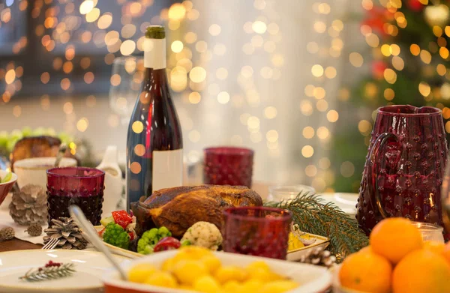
the depth at the red glass pitcher at column 404, row 167?
About 4.4 feet.
the depth at the roast turkey at column 190, row 206?
About 4.2 feet.
the depth at the wine bottle at column 154, row 129?
About 5.2 feet.
